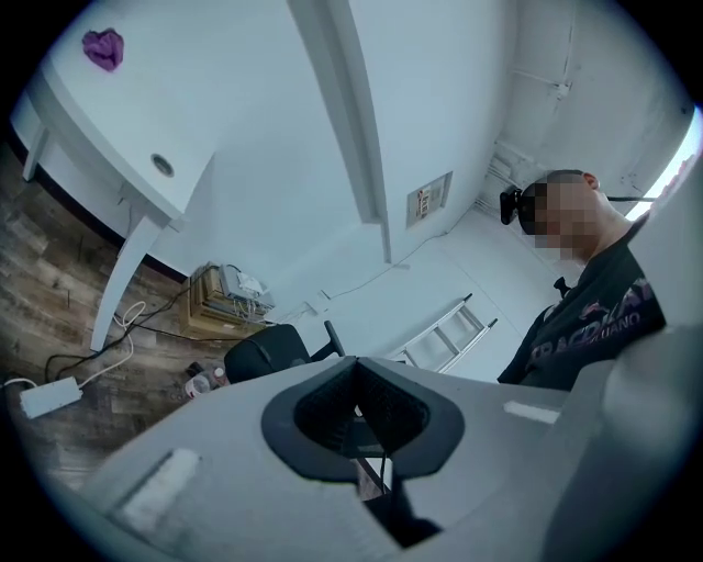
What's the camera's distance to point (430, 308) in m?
about 1.61 metres
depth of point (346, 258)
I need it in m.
about 1.51 metres
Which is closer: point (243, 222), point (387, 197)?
point (243, 222)
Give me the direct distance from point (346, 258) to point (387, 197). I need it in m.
about 0.66 metres
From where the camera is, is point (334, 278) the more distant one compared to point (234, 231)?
yes
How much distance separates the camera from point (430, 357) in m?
about 1.40 metres
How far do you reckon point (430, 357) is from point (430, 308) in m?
about 0.48 metres
